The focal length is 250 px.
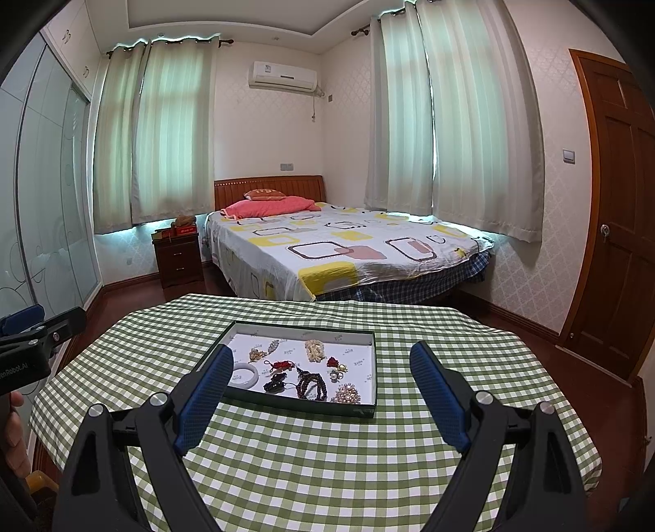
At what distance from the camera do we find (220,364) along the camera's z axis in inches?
3.92

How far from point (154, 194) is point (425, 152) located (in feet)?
8.203

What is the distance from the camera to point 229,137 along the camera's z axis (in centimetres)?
232.1

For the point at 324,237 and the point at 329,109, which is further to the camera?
the point at 329,109

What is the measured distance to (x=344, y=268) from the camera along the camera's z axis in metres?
0.851

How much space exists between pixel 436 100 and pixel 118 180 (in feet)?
9.496

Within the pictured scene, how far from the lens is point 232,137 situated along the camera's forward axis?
234.2cm

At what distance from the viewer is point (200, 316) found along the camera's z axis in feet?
2.158

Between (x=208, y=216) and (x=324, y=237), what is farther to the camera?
(x=208, y=216)

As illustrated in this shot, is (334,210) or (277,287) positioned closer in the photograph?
(277,287)

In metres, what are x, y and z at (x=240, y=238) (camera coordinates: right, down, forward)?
(-0.434, -0.234, 1.328)

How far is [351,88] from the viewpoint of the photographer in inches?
87.31

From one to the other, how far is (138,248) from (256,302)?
7.268 ft

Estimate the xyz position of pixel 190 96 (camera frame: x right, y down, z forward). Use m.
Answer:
(-1.339, -1.926, 1.822)

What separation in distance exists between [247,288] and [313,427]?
1.014m

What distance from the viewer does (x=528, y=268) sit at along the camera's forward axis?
4.069ft

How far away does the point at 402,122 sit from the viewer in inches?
68.97

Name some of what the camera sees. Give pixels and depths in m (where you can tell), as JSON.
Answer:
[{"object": "shallow dark-rimmed tray", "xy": [370, 368]}, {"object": "door", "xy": [622, 246]}, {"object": "cream bead bracelet", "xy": [314, 350]}, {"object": "table", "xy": [328, 463], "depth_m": 0.278}, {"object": "white bangle", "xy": [246, 375]}, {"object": "gold brooch", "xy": [346, 395], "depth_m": 0.392}]
